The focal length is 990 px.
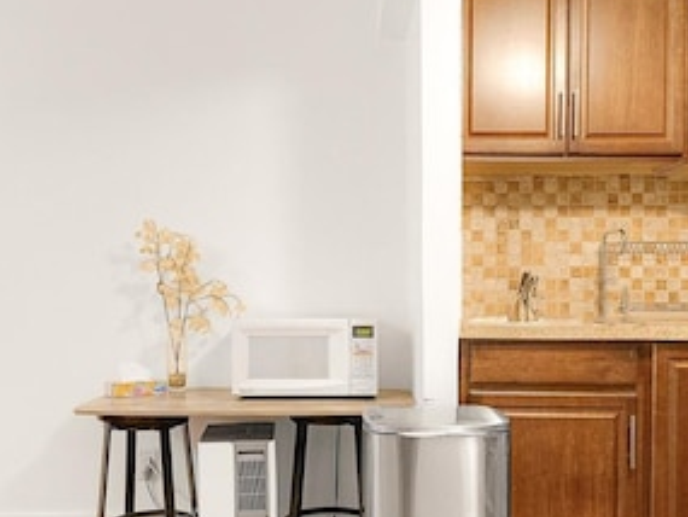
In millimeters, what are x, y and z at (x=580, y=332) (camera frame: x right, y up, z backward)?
(758, -237, -3168)

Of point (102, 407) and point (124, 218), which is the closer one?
point (102, 407)

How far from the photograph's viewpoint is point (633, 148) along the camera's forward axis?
3.47 meters

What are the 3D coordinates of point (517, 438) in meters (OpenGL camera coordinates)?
(0.56, -0.58, -3.18)

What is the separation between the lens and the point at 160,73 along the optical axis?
13.2 feet

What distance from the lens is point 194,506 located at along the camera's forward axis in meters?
3.81

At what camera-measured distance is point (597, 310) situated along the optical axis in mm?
3803

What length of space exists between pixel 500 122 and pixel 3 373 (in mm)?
2189

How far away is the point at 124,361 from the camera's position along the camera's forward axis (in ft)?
13.1

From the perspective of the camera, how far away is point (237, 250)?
4003mm

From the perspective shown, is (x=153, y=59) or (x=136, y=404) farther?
(x=153, y=59)

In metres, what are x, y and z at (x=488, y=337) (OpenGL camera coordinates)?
(0.47, -0.25, -3.18)

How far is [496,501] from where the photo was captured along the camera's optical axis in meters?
2.60

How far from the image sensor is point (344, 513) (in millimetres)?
3791

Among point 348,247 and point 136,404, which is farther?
point 348,247

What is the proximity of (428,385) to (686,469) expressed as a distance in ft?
2.85

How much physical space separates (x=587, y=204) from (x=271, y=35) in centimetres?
143

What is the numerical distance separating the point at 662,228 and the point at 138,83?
215 centimetres

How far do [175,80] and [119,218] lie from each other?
60 cm

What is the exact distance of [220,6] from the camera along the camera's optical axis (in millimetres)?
4046

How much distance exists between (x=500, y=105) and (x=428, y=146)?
0.40m
